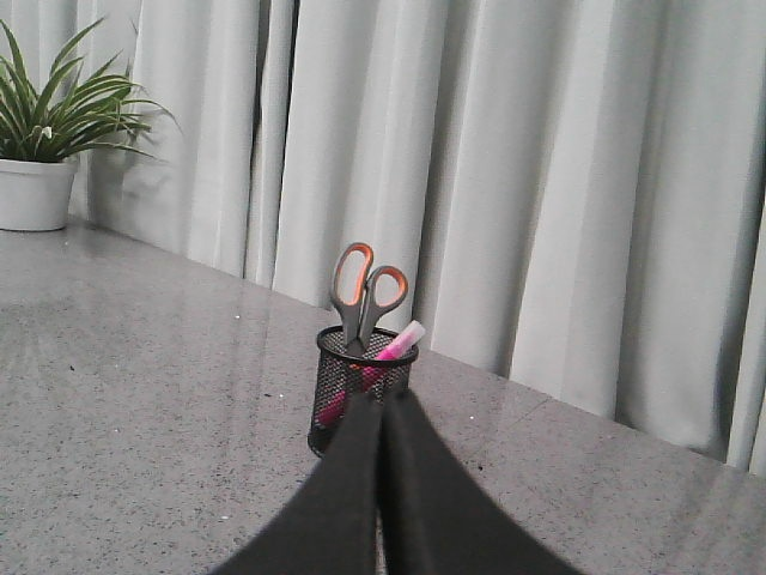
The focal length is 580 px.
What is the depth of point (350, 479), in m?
0.08
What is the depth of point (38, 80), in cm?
123.2
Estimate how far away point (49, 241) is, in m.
1.05
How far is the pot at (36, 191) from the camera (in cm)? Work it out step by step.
Physical size ≈ 12.5 cm
Opposite edges: (36, 230), (38, 163)
Apparent size = √((38 − 36)² + (230 − 163)²) = 67 px
Distance from the camera = focal length × physical size ÷ apparent size = 580 × 12.5 ÷ 67 = 108.2 cm
